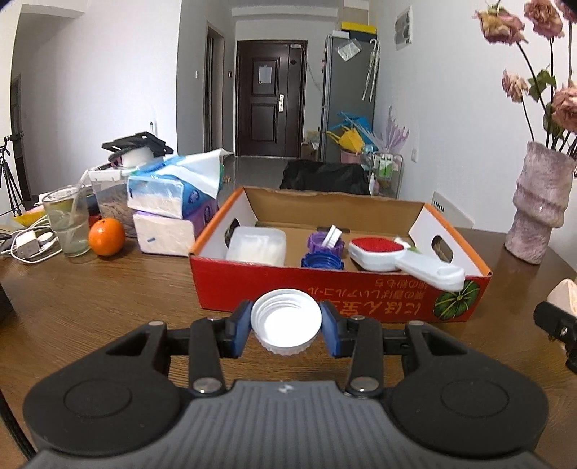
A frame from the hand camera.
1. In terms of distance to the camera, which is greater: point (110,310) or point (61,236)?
point (61,236)
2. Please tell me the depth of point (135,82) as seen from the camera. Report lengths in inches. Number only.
80.5
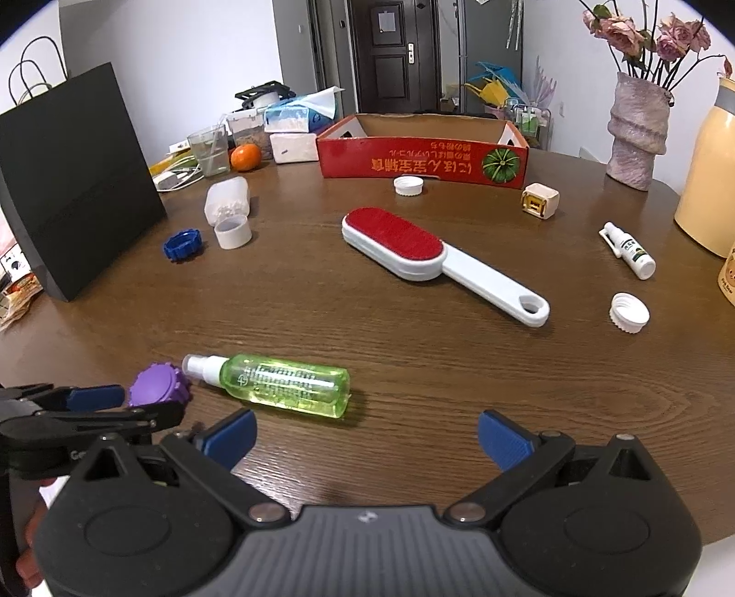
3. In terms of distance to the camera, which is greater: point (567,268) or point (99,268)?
point (99,268)
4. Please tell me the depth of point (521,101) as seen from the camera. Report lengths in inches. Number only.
71.0
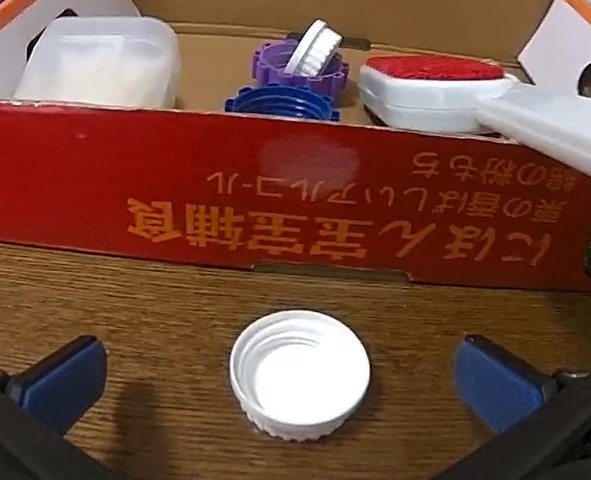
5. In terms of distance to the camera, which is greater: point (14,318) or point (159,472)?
point (14,318)
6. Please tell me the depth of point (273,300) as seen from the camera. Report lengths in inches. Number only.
7.8
